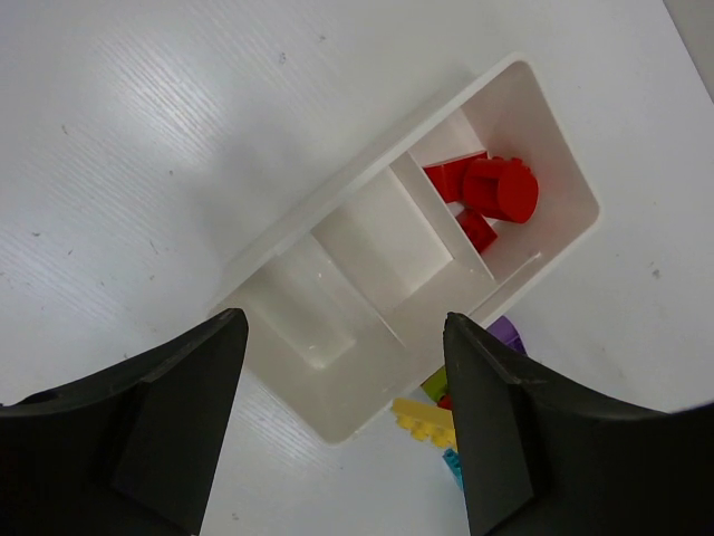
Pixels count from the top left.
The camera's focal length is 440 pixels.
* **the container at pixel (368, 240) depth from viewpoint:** 368 millimeters.
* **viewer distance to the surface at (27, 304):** 317 millimeters.
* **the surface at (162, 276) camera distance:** 336 millimeters.
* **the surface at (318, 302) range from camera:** 371 millimeters.
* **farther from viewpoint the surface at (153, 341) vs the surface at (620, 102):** The surface at (620, 102).
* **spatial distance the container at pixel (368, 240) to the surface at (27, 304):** 261 millimeters.
